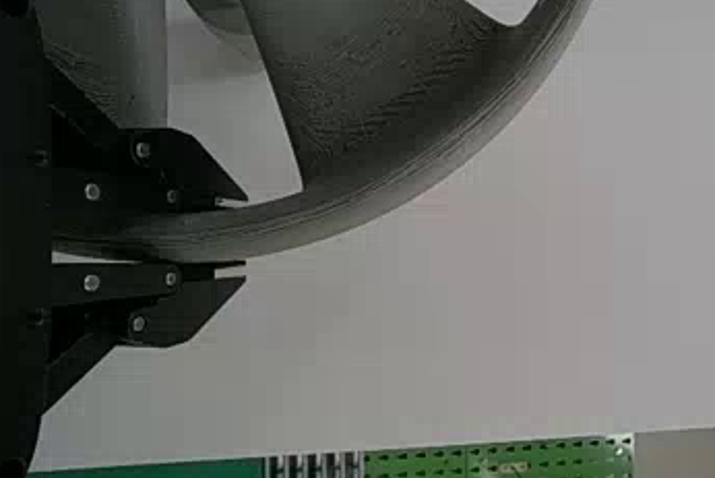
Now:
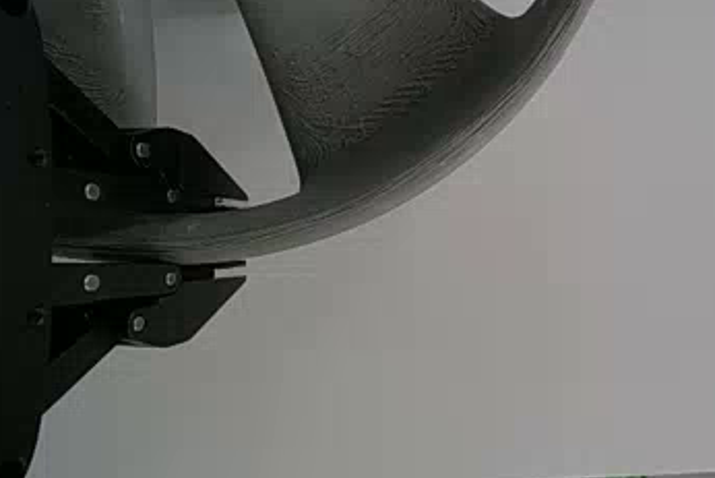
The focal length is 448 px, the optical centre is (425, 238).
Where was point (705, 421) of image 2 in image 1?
[638, 390]
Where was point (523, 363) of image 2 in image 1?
[489, 344]
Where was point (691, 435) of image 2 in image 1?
[627, 401]
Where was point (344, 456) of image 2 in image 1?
[347, 421]
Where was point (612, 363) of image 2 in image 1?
[561, 343]
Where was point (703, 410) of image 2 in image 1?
[636, 381]
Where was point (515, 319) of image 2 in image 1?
[482, 310]
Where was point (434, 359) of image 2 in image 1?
[418, 342]
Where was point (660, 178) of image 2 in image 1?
[594, 196]
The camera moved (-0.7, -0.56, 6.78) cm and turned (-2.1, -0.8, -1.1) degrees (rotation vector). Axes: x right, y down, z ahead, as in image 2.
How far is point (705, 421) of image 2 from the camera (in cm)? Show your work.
Same point in image 1: (638, 390)
Lens distortion: small
Corrected for the turn = (638, 390) rotated by (2.1, 0.8, 1.1) degrees = (640, 377)
Shift in x = 640 - 705 = -65 px
Pixels from centre = 640 - 425 = 215 px
Depth = (focal length × move right - pixels from centre × move ahead) / shift = (448 × (-0.7) - 215 × 6.78) / (-65) = (-313.6 - 1457.7) / (-65) = -1771.3 / (-65) = 27.3 cm
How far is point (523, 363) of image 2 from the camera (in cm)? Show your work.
Same point in image 1: (489, 344)
Lens distortion: small
Corrected for the turn = (489, 344) rotated by (2.1, 0.8, 1.1) degrees = (493, 328)
Shift in y = 328 - 363 = -35 px
Pixels from centre = 328 - 238 = 90 px
Depth = (focal length × move down - pixels from centre × move ahead) / shift = (448 × (-0.56) - 90 × 6.78) / (-35) = (-250.88 - 610.2) / (-35) = -861.08 / (-35) = 24.6 cm
